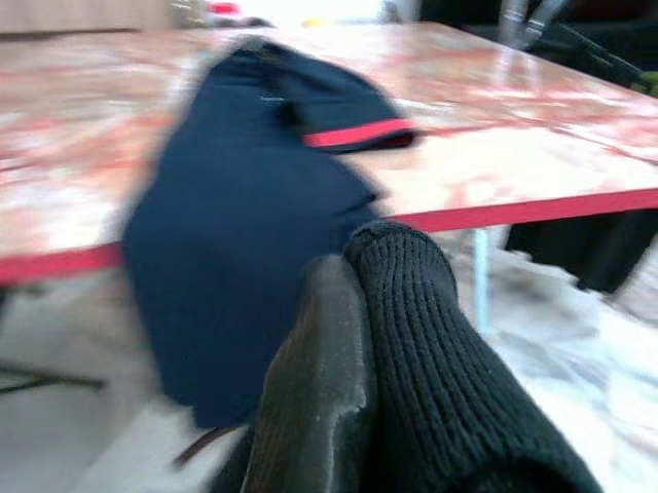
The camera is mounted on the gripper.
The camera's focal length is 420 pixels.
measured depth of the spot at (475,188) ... 29 centimeters.
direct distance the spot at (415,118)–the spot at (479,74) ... 18 centimeters.
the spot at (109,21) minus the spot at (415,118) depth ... 54 centimeters.
